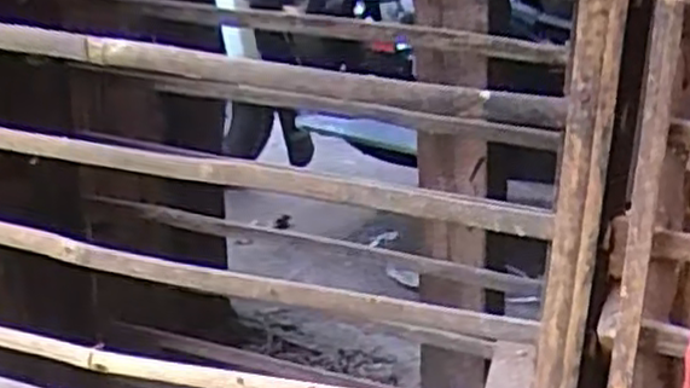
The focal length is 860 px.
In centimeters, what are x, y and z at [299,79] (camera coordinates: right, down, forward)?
(-3.9, -10.2, 78.7)

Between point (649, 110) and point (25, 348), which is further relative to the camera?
point (25, 348)

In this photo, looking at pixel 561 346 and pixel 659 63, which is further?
pixel 561 346

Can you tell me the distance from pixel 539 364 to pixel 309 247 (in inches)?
19.70

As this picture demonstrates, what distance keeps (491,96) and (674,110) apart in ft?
0.481

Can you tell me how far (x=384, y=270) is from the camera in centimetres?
114.4

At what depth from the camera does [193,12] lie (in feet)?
3.948

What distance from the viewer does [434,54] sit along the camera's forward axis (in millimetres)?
1081

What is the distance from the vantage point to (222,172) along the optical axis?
0.813 m

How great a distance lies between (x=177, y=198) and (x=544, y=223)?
0.664 meters

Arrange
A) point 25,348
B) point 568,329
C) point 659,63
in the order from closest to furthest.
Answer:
point 659,63
point 568,329
point 25,348

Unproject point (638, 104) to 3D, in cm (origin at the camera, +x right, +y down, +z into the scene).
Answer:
(22.4, -6.9, 64.0)

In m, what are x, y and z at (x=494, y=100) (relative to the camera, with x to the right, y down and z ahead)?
(0.121, -0.074, 0.682)

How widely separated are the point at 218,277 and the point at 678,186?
42.7cm

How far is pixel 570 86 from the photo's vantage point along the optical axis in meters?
0.666

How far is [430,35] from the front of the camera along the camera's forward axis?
3.487 feet

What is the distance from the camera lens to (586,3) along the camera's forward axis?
63.5 centimetres

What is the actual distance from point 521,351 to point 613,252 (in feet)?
1.279

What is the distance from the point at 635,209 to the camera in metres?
0.643

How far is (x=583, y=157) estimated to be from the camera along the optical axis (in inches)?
26.03

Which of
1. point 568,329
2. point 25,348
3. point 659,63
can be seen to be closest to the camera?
point 659,63

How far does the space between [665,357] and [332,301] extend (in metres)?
0.297

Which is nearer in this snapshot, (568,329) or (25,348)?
(568,329)
